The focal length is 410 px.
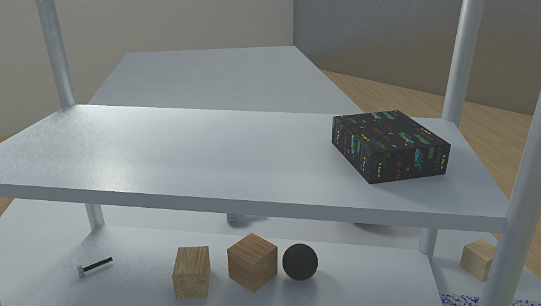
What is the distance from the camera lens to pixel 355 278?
0.494m

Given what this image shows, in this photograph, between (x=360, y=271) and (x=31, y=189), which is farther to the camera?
(x=360, y=271)

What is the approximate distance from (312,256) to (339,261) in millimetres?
61

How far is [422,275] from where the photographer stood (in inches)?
19.56

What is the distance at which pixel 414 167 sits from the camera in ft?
1.091

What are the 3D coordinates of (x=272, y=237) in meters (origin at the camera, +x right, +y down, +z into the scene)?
(0.003, 0.122, 0.592)

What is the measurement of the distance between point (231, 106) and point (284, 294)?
0.706 meters

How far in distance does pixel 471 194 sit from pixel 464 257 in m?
0.250

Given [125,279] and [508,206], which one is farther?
[125,279]

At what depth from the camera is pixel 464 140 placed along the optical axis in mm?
405

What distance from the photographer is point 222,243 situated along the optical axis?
55.7cm

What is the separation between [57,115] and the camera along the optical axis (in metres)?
0.482

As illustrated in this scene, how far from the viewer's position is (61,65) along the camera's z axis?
0.490m

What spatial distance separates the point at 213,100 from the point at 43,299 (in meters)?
0.763

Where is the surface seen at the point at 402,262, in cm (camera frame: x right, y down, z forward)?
(16.7, 13.9, 51.8)

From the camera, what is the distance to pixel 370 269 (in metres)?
0.507

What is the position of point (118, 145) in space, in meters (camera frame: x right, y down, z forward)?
(-0.149, -0.007, 0.404)

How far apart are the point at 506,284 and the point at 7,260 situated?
0.587 meters

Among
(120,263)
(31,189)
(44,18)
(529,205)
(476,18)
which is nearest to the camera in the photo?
(529,205)

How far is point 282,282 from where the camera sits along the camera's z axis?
48.9cm

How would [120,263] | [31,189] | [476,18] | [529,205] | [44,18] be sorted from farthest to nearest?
[120,263], [44,18], [476,18], [31,189], [529,205]

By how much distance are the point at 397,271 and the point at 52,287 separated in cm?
41.5
